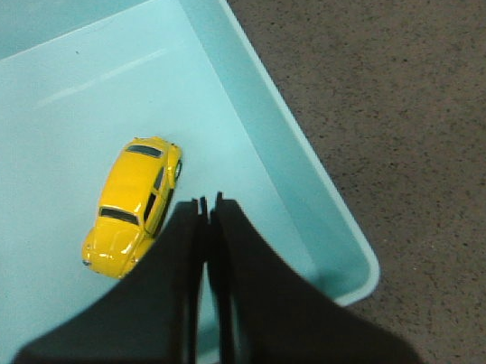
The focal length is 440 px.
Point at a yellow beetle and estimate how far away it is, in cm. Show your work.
Location: (134, 206)
Edge pixels: (108, 276), (156, 137)
Apparent span = √((156 − 108)² + (276 − 137)²) = 147 px
True span ≈ 10.2 cm
Distance = focal length × true span ÷ apparent span = 440 × 10.2 ÷ 147 = 30.5 cm
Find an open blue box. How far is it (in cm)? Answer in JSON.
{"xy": [61, 39], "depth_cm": 41.6}
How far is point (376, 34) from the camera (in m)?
0.380
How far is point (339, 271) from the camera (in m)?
0.260
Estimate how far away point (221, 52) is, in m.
0.334
